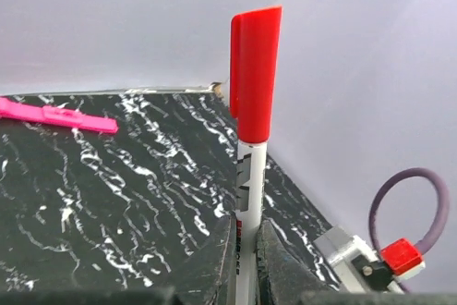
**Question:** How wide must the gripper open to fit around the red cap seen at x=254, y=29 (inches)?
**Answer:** I'd put it at 0.6 inches.

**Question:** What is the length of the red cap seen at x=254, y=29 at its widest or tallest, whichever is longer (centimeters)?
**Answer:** Around 4.0 centimeters long.

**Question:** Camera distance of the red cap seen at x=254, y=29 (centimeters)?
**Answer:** It's 10.2 centimeters away.

